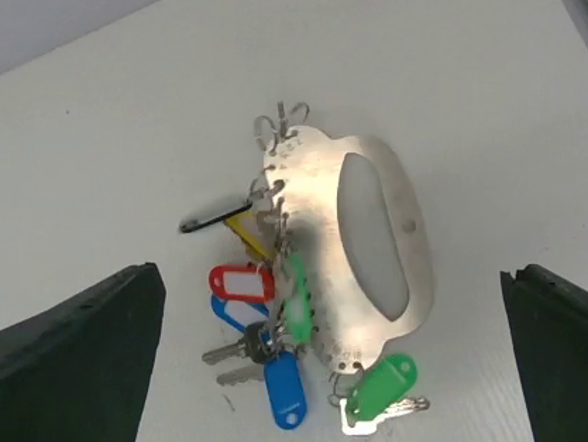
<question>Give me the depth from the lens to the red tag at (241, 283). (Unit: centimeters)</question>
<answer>It's about 39.8 centimetres away.</answer>
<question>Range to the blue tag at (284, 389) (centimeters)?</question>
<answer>Maybe 37.3 centimetres.</answer>
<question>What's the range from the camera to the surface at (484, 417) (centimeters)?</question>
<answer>I'd say 35.3 centimetres.</answer>
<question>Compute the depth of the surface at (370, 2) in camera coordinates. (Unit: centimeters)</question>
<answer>Its depth is about 41.8 centimetres.</answer>
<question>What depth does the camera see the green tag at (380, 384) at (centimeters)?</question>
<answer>Close to 36.3 centimetres.</answer>
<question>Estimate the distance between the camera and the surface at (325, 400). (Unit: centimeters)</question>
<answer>It's 37.7 centimetres away.</answer>
